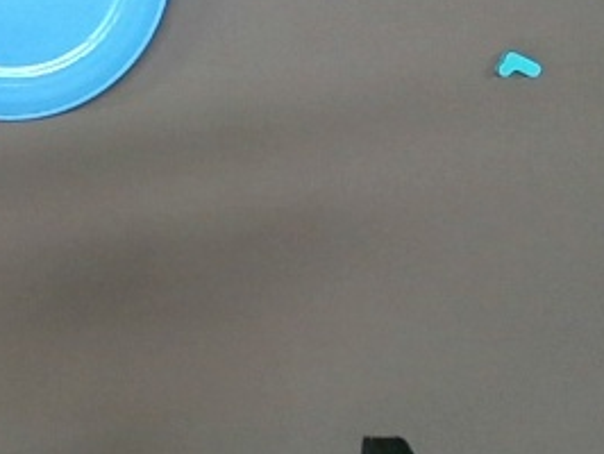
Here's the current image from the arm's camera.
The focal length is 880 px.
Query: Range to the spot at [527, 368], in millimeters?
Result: About 657 millimeters from the camera.
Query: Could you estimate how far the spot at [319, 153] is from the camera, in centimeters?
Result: Approximately 58.0 centimeters.
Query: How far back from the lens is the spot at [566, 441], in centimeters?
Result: Looks like 68.1 centimeters.
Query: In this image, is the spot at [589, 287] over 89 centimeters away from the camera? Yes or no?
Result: no
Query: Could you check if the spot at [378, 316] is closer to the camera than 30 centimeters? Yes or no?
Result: no
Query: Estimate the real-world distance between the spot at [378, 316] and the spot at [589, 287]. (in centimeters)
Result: Somewhere around 14.6 centimeters.
